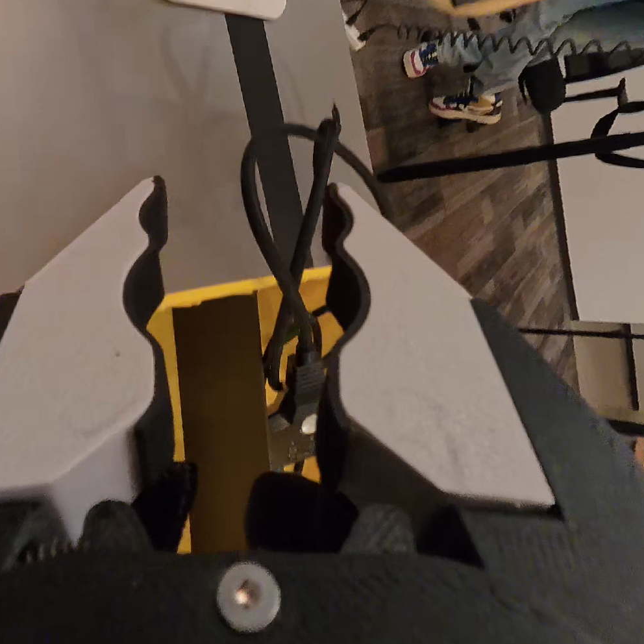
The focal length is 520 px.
Question: between the spot at (164, 580) and the spot at (144, 75) which is further from camera
[A] the spot at (164, 580) [B] the spot at (144, 75)
Answer: B

Question: For the spot at (621, 122) and the spot at (639, 28), which is farther from the camera?
[A] the spot at (639, 28) [B] the spot at (621, 122)
Answer: B

Question: distance the spot at (144, 75) and the spot at (164, 580)
[A] 160 millimeters [B] 676 millimeters [C] 1390 millimeters [D] 329 millimeters
Answer: D

